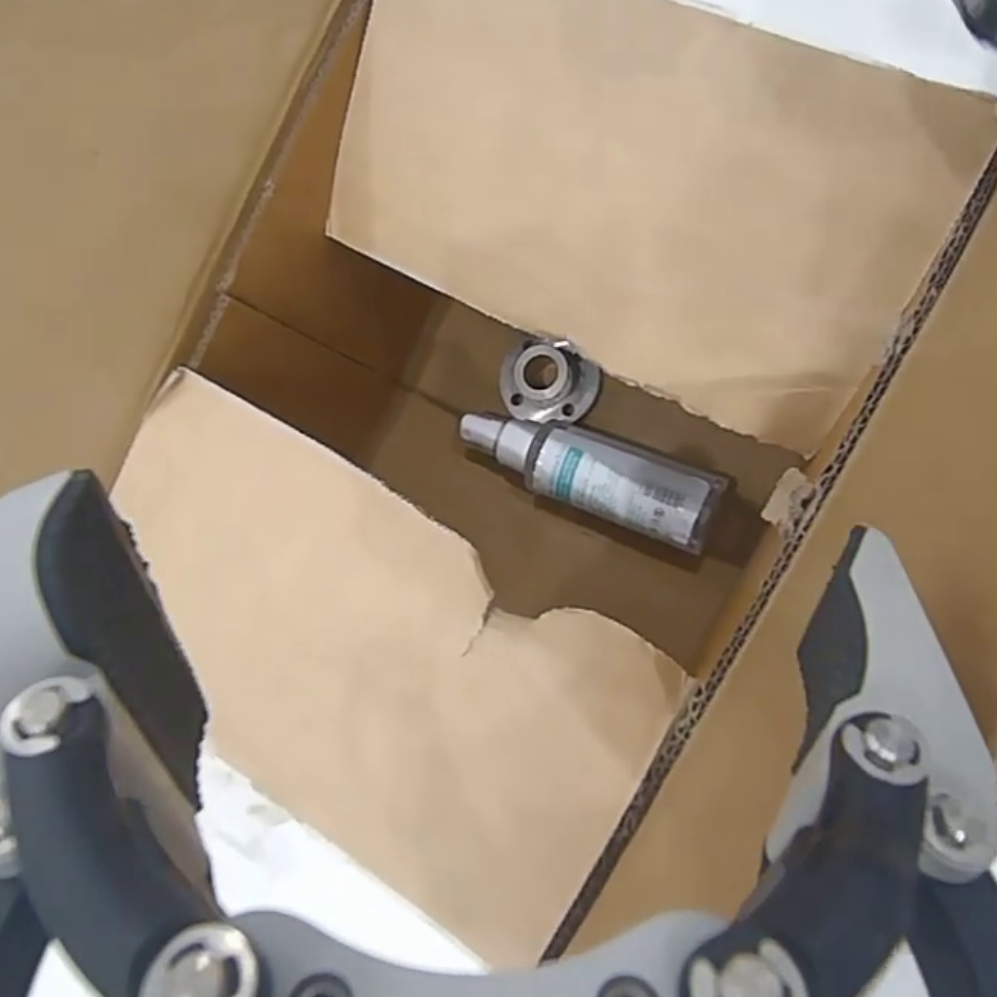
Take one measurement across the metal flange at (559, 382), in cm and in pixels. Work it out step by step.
Physical span ≈ 5.4 cm
Opposite edges: (500, 382), (600, 382)
Apparent span = 600 − 500 = 100 px
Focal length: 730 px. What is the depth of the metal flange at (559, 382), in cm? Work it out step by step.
Depth = focal length × physical span ÷ apparent span = 730 × 5.4 ÷ 100 = 39.4 cm
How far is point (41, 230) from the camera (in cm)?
26.5
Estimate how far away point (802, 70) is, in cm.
22.4
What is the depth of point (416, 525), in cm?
24.7
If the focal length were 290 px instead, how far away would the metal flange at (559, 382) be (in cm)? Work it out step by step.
Depth = focal length × physical span ÷ apparent span = 290 × 5.4 ÷ 100 = 15.7 cm
